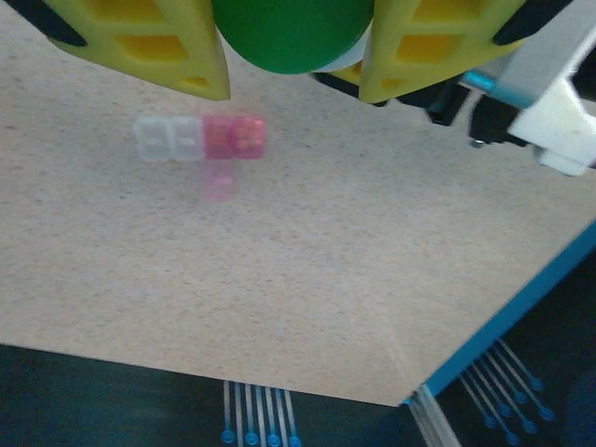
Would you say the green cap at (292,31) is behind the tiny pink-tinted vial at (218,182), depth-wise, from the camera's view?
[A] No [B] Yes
A
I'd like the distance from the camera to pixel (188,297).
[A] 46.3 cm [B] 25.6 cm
A
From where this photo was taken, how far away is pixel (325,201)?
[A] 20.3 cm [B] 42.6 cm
B
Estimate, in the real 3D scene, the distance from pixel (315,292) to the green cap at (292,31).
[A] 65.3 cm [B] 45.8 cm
B
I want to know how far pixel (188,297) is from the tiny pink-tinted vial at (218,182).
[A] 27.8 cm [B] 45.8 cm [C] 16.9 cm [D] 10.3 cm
C
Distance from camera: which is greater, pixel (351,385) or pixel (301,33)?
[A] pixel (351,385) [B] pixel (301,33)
A
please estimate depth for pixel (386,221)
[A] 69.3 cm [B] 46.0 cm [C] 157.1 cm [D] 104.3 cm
B
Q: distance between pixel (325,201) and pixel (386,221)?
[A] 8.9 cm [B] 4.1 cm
A
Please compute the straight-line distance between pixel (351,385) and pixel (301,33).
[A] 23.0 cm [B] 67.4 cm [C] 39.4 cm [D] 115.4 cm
B
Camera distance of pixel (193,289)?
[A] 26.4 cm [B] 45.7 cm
B
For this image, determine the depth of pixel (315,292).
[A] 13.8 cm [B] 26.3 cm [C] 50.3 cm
C
